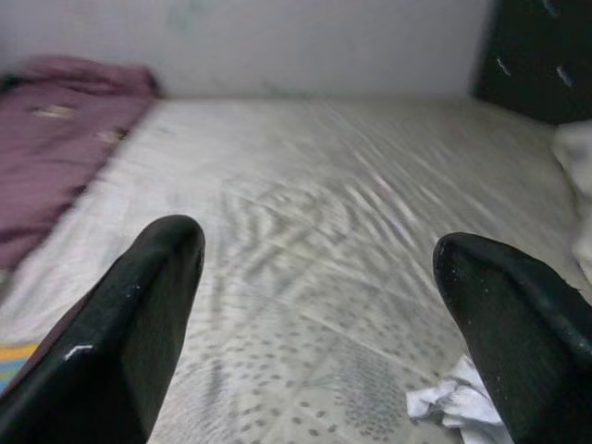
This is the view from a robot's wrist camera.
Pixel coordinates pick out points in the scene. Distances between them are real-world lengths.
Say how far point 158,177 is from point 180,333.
~717 mm

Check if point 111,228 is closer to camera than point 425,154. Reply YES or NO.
YES

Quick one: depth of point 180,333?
~88 mm

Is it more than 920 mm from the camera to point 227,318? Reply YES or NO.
NO

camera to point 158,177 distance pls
~749 mm

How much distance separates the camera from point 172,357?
~83 mm

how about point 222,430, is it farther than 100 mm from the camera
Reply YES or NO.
YES

